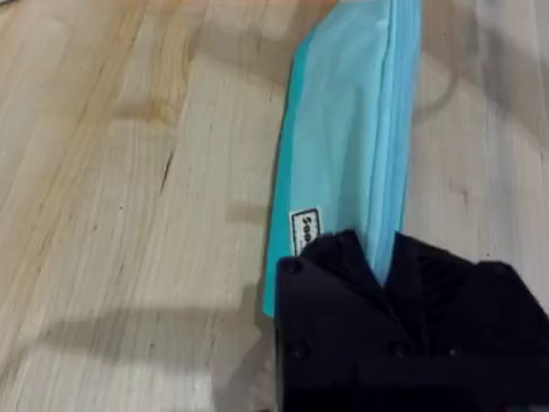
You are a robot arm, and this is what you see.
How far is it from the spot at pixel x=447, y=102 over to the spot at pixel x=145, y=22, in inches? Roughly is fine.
The 3D distance between the spot at pixel x=447, y=102 and the spot at pixel x=145, y=22 comes to 10 inches.
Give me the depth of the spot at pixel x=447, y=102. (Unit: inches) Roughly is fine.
The depth at the spot at pixel x=447, y=102 is 13 inches.
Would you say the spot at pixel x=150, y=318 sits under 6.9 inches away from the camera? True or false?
False.
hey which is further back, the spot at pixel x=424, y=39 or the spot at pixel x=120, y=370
In terms of distance to the camera, between the spot at pixel x=424, y=39 and the spot at pixel x=120, y=370 the larger belongs to the spot at pixel x=424, y=39.
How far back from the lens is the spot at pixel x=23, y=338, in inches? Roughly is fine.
Along the camera's viewing axis, the spot at pixel x=23, y=338 is 9 inches out.
